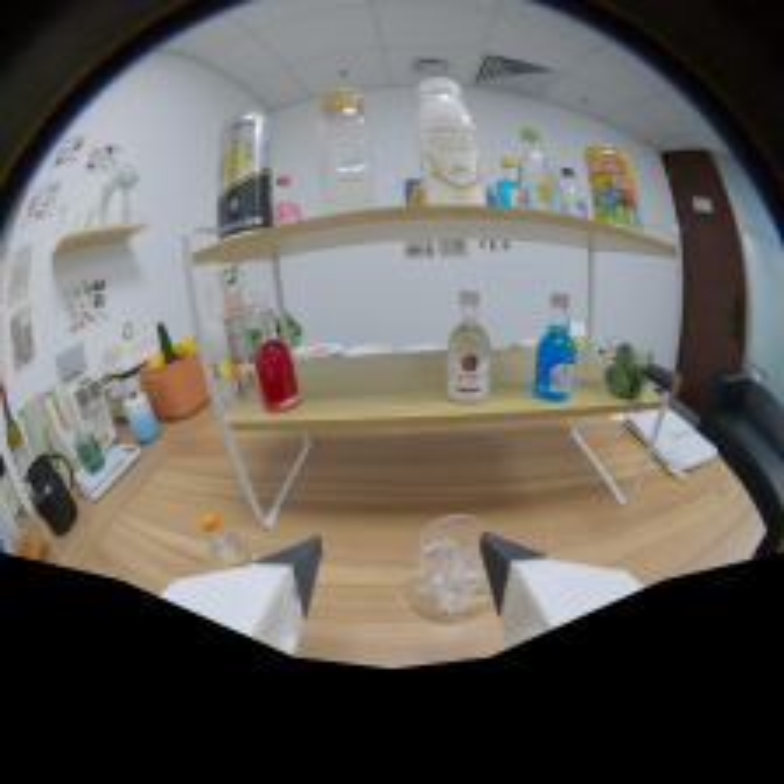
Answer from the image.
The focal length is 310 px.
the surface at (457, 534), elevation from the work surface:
56 mm
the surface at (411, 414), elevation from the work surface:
161 mm
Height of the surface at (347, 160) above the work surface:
383 mm
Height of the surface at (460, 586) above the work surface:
54 mm
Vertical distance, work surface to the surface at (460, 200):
337 mm
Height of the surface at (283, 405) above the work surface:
167 mm
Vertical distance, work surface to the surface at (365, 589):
0 mm
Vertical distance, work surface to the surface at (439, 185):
351 mm
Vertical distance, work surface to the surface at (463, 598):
36 mm
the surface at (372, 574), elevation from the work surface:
0 mm
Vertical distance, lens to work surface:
285 mm
